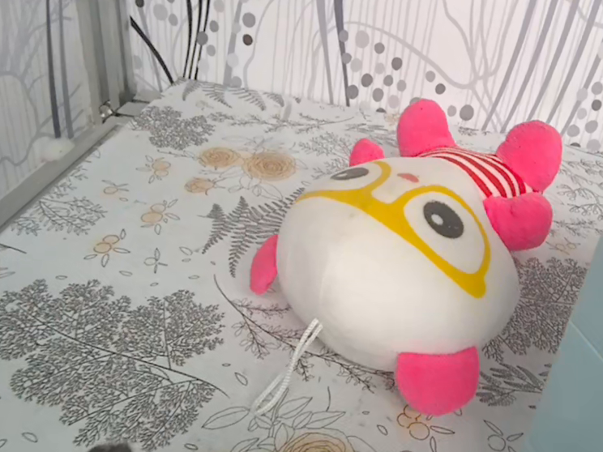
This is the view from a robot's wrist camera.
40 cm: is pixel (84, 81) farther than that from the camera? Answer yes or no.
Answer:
yes
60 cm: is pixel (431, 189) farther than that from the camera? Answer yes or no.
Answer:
no
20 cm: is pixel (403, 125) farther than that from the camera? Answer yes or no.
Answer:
yes
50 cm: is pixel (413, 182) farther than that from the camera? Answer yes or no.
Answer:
no
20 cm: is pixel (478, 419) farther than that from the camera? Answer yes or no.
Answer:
yes
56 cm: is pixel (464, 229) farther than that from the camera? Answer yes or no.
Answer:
no
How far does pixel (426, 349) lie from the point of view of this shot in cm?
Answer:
about 24.5 cm
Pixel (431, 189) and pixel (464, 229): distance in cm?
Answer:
about 2.6 cm
